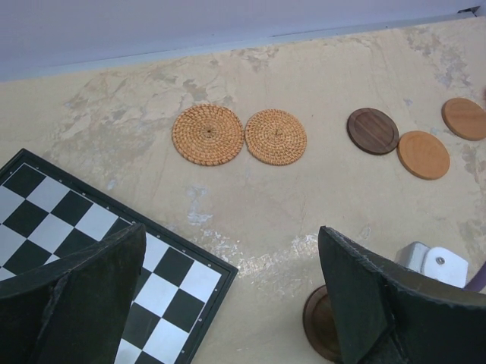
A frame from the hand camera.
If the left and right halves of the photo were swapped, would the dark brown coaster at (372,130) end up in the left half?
yes
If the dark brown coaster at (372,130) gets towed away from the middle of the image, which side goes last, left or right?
left
